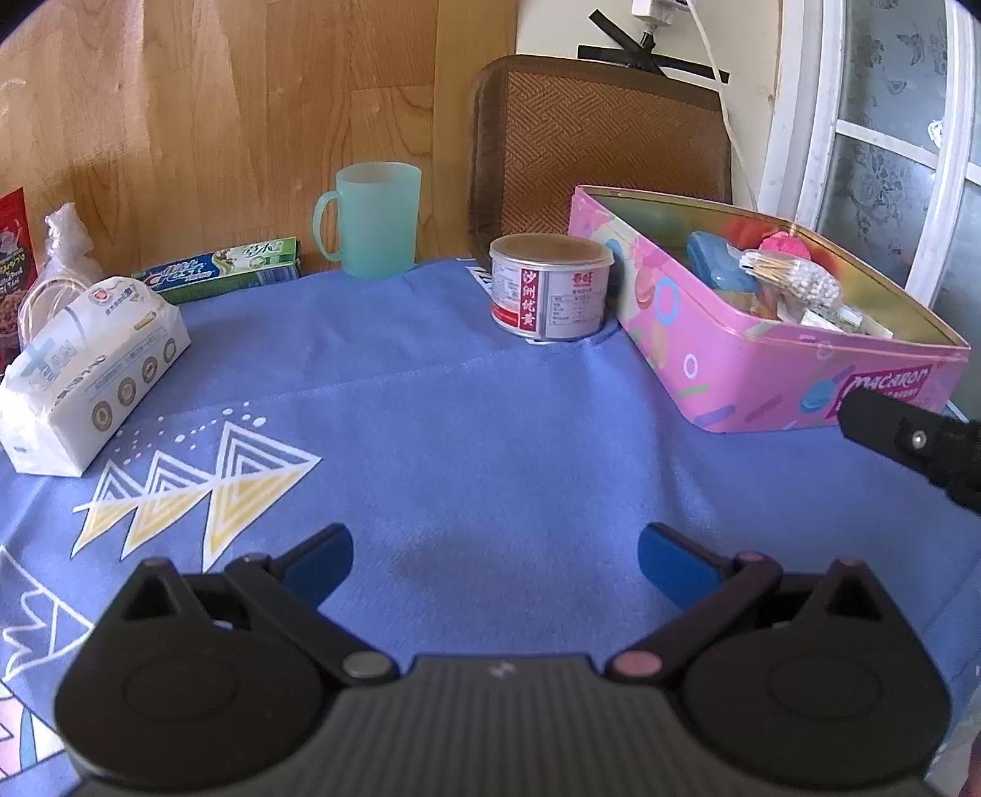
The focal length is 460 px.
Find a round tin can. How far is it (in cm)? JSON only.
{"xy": [550, 281], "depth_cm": 26.0}
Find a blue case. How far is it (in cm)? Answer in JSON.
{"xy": [713, 261], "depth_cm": 33.8}
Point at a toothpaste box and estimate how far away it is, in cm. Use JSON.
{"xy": [267, 261], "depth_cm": 36.7}
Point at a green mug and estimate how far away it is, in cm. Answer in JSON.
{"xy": [376, 197], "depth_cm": 33.6}
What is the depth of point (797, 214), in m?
0.522
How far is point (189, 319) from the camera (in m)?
0.311
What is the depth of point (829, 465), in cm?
20.2
